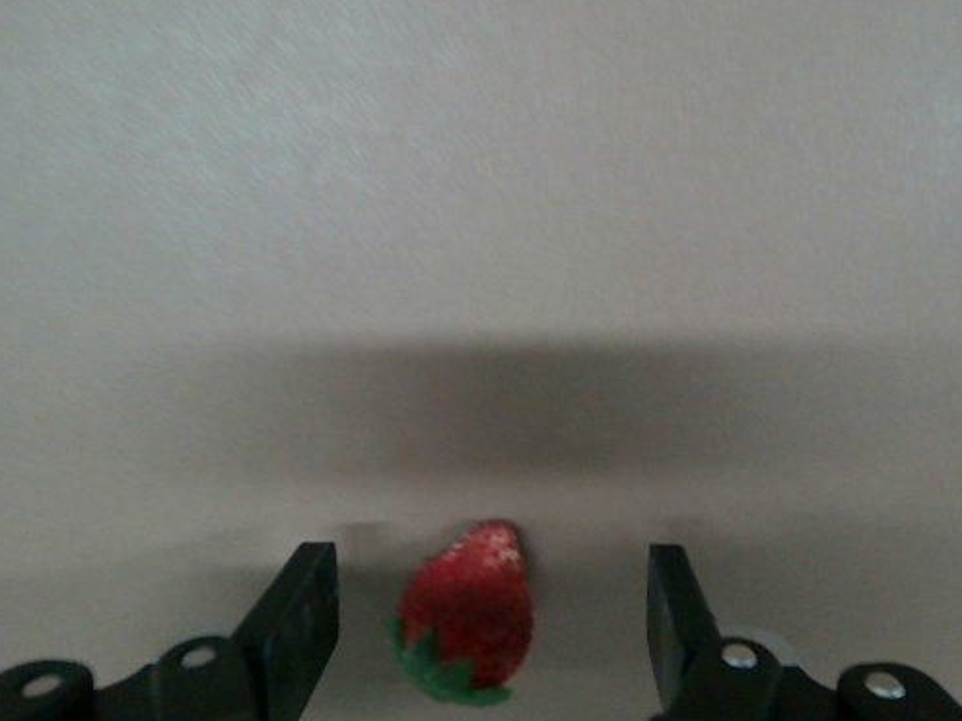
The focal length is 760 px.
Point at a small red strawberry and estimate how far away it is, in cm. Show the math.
Location: (461, 630)
Edge pixels: (397, 613), (531, 613)
Apparent size = 531 - 397 = 134 px
True size ≈ 2.9 cm
Distance from the camera = focal length * true size / apparent size = 760 * 2.9 / 134 = 16.4 cm
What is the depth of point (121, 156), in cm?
16.2
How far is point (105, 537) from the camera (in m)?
0.17
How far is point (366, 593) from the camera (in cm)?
17.4
